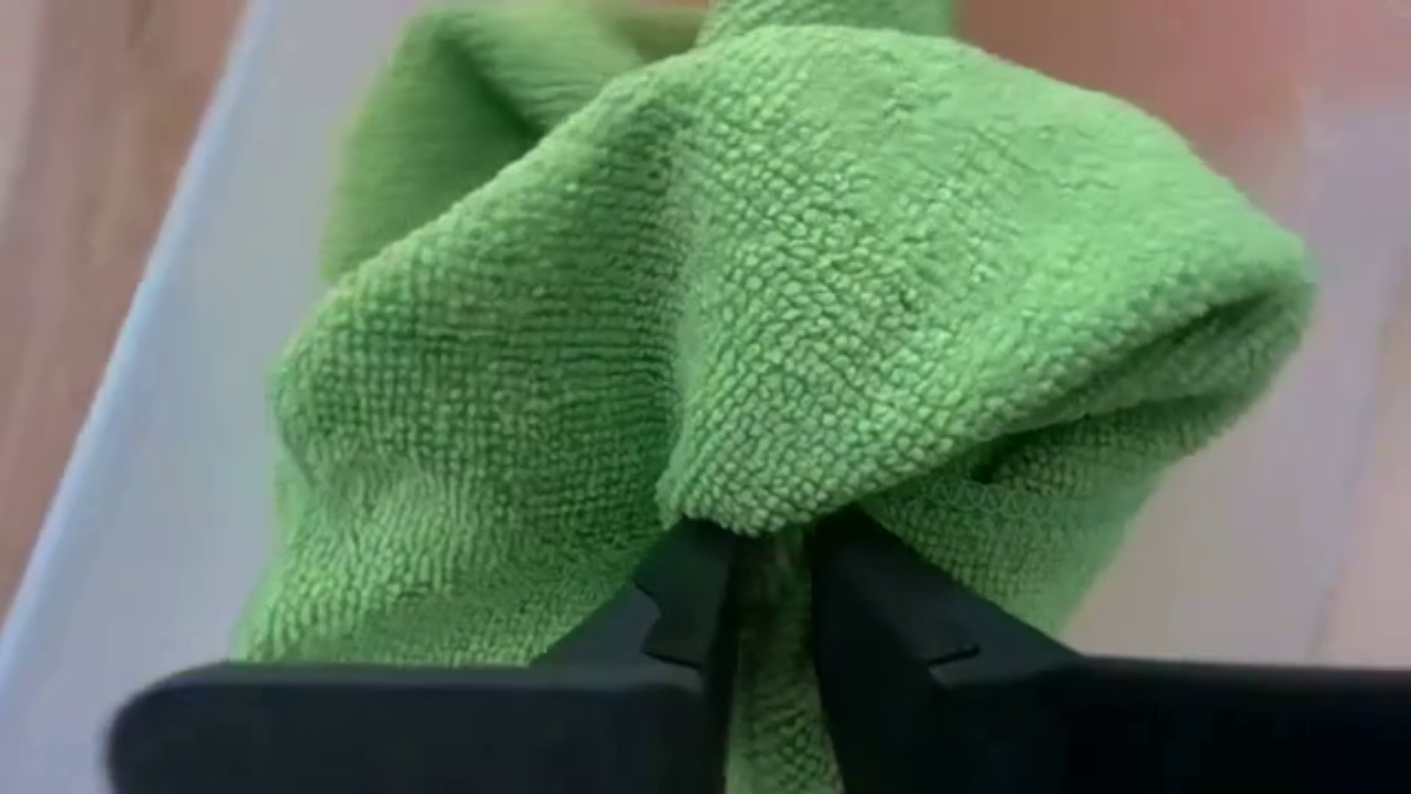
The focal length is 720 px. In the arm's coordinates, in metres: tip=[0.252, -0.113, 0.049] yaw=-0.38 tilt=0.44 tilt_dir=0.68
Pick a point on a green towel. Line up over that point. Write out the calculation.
Green towel: at (838, 309)
Where the gripper would land: (695, 491)
Offset right in the image ≈ -0.004 m
Offset up in the image ≈ 0.028 m
Image right, in the arm's axes = (cos(yaw), sin(yaw)) = (cos(-0.38), sin(-0.38)) = (0.929, -0.371)
Image up, in the arm's axes = (-sin(yaw), cos(yaw)) = (0.371, 0.929)
Move = offset right × image right + offset up × image up = -0.004 × (0.929, -0.371) + 0.028 × (0.371, 0.929) = (0.007, 0.027) m
Target = tip + move = (0.252, -0.113) + (0.007, 0.027) = (0.259, -0.086) m
Length of the move = √(0.007² + 0.027²) = 0.028 m
Lined up already (within 0.02 m)? 0.028 ≥ 0.02, so no
